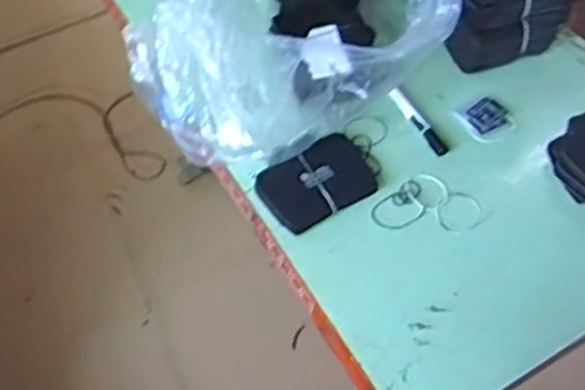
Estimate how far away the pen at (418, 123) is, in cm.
89.8
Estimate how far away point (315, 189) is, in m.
0.838
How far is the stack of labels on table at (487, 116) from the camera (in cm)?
89.4
